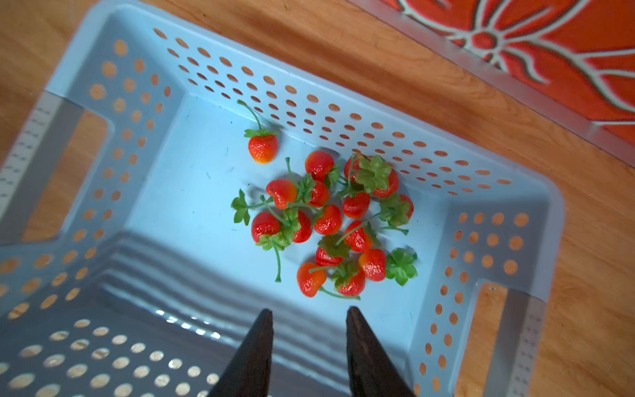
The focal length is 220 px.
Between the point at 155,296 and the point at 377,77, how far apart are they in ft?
0.919

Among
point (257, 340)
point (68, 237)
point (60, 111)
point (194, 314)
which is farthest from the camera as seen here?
point (194, 314)

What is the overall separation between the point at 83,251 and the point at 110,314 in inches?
2.11

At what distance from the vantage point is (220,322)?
0.190 m

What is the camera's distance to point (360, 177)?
18.6 cm

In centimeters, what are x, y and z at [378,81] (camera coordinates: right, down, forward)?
(6.9, -10.8, 22.8)

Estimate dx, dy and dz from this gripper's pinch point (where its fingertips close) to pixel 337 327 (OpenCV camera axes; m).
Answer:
(0.022, 0.058, 0.100)

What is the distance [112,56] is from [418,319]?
11.60 inches

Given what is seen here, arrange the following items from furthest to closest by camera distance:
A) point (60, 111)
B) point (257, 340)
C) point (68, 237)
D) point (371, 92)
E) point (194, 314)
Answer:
point (371, 92) → point (194, 314) → point (68, 237) → point (60, 111) → point (257, 340)

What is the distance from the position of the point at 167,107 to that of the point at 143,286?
0.145m

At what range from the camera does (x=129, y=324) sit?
0.178 m

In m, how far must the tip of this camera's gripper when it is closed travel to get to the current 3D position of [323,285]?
0.105

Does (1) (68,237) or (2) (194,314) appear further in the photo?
(2) (194,314)

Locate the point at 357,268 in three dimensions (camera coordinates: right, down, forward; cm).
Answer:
(4.0, 5.9, 19.1)

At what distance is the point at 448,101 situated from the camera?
230 millimetres

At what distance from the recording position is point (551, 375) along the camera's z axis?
0.665 ft

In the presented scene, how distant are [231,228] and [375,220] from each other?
5.15 inches

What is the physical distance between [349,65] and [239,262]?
208 millimetres

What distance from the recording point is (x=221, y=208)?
0.653ft

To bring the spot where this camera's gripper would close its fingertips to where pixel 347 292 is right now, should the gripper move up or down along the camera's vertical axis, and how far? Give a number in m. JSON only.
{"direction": "down", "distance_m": 0.026}

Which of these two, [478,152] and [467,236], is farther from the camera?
[467,236]

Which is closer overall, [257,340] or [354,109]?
[257,340]

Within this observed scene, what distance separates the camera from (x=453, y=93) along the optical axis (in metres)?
0.232

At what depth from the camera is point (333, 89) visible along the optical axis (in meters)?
0.135

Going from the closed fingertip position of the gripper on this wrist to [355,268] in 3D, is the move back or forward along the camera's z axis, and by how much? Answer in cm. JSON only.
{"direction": "forward", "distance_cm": 9.5}

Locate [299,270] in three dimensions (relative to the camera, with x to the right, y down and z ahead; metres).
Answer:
(-0.010, 0.061, 0.191)

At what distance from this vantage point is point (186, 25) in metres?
0.132
